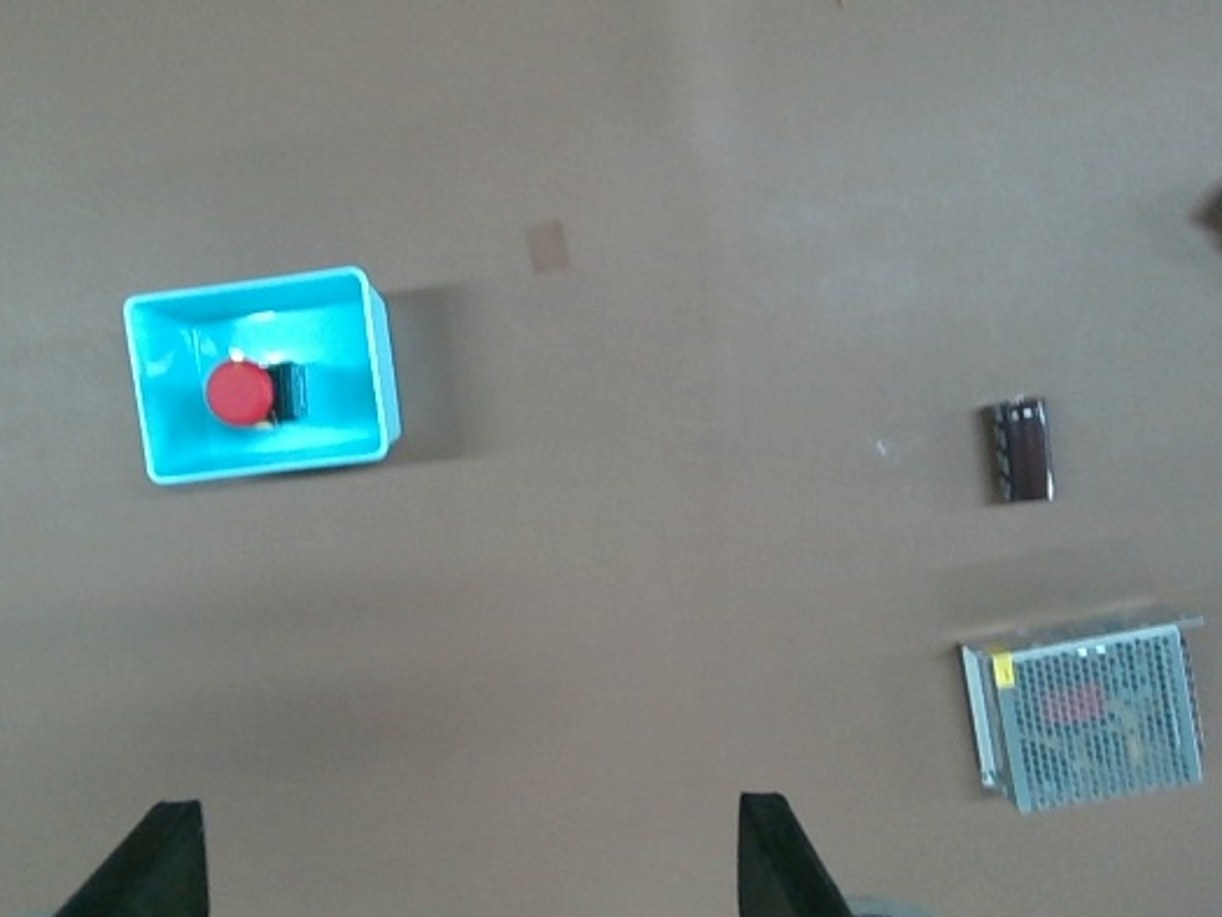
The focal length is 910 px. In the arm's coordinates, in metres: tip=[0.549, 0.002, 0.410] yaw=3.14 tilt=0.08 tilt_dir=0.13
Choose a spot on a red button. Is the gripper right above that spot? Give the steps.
Red button: at (241, 393)
Spot straight below the gripper: (571, 508)
Gap right in the image ~ -0.180 m
Gap up in the image ~ 0.078 m
Image right, in the arm's axes = (cos(yaw), sin(yaw)) = (cos(3.14), sin(3.14)) = (-1.000, 0.002)
Image up, in the arm's axes = (-sin(yaw), cos(yaw)) = (-0.002, -1.000)
Move = gap right * image right + gap up * image up = -0.180 * (-1.000, 0.002) + 0.078 * (-0.002, -1.000) = (0.180, -0.078) m
New position = tip + move = (0.549, 0.002) + (0.180, -0.078) = (0.729, -0.076) m
Distance to move = sqrt(0.180**2 + (-0.078)**2) = 0.196 m
Lined up (within 0.02 m)? 0.196 >= 0.02, so no
